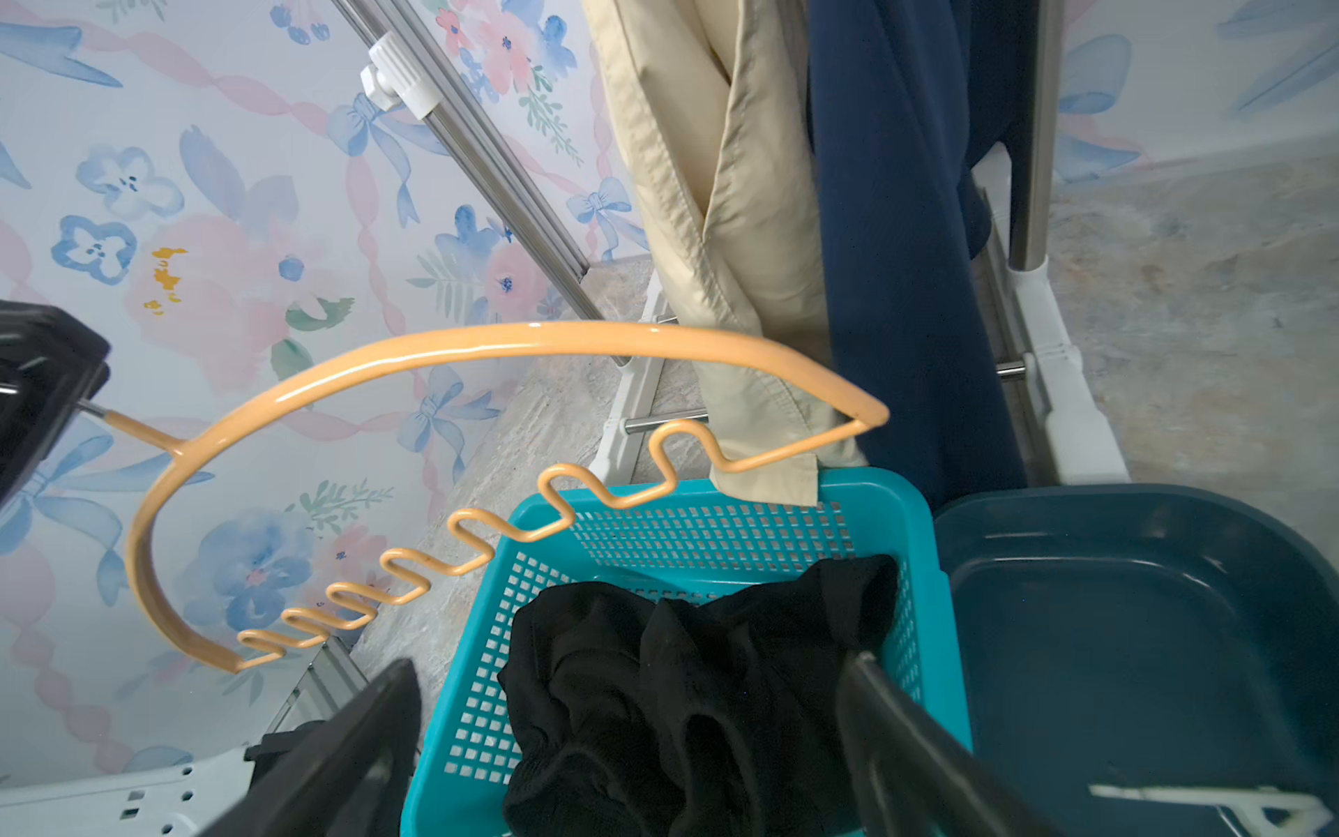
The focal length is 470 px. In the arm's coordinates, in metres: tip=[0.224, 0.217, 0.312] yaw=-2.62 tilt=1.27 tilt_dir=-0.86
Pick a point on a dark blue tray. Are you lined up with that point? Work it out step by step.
Dark blue tray: at (1124, 615)
Spot straight below the gripper: (892, 826)
Error right in the image ~ 0.158 m
Error up in the image ~ 0.087 m
Image right, in the arm's axes = (cos(yaw), sin(yaw)) = (cos(-2.62), sin(-2.62)) = (-0.867, -0.498)
Image up, in the arm's axes = (-sin(yaw), cos(yaw)) = (0.498, -0.867)
Move = error right * image right + error up * image up = 0.158 * (-0.867, -0.498) + 0.087 * (0.498, -0.867) = (-0.094, -0.154) m
Target = tip + move = (0.224, 0.217) + (-0.094, -0.154) = (0.130, 0.063) m
Distance to move = sqrt((-0.094)**2 + (-0.154)**2) = 0.180 m
Lined up (within 0.02 m)? 0.180 >= 0.02, so no
